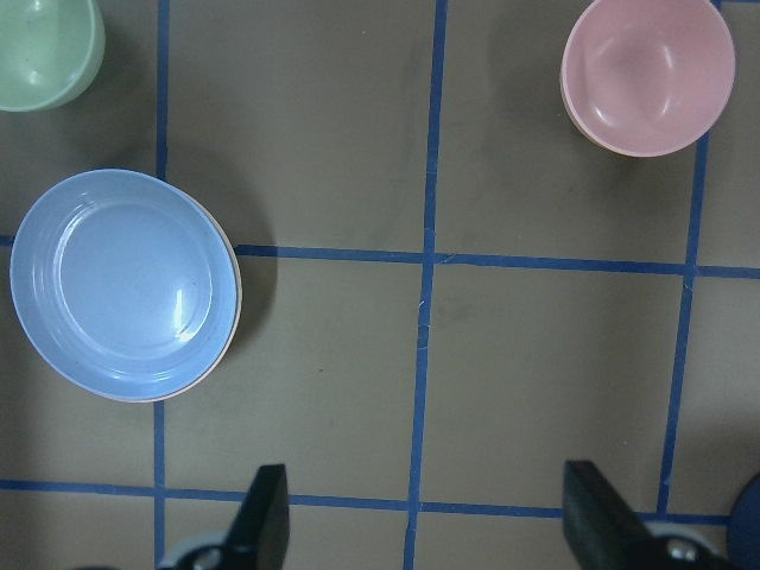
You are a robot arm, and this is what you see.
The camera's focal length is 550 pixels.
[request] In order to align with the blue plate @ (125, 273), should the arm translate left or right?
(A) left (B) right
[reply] (A)
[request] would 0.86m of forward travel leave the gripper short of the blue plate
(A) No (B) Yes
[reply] (A)
